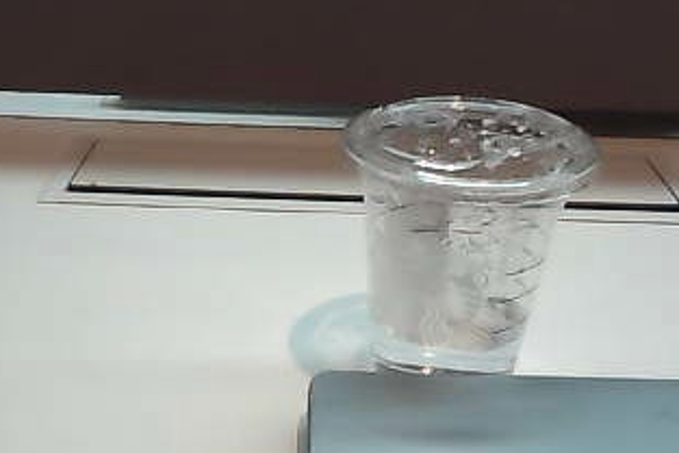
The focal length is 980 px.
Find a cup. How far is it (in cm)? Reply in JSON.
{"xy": [469, 176], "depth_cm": 34.0}
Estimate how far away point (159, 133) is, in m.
0.686
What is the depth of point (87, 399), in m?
0.402
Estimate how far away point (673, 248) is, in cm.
54.3
